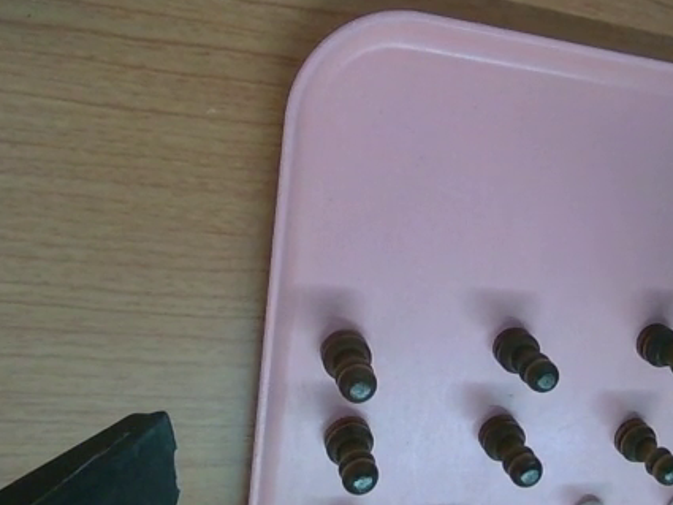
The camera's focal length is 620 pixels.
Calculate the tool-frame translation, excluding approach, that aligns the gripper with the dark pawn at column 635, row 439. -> 0.077m right, 0.102m down
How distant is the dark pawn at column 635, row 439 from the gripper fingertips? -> 0.169m
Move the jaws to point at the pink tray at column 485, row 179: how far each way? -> 0.016m right, 0.000m up
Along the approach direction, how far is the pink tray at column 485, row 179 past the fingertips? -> 0.121m
